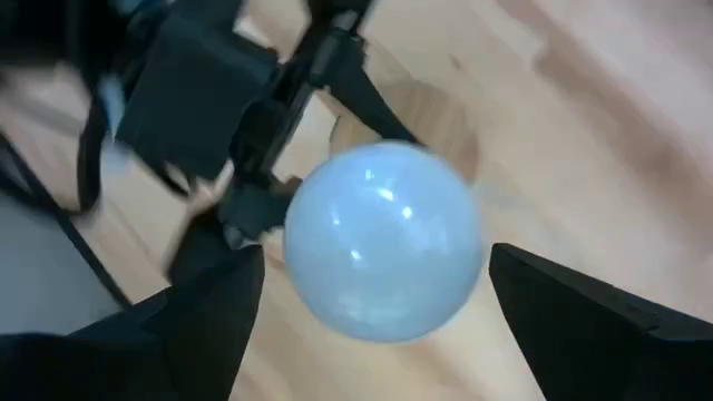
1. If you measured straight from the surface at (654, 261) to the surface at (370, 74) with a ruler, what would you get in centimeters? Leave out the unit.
34.9
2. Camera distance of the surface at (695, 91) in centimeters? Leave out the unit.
34.2
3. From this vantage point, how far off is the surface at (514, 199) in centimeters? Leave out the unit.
38.4
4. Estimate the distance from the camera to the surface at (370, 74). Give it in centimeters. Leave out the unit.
41.7
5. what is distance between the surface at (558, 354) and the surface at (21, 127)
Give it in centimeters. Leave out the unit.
74.7
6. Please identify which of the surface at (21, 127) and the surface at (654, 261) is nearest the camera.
surface at (654, 261)
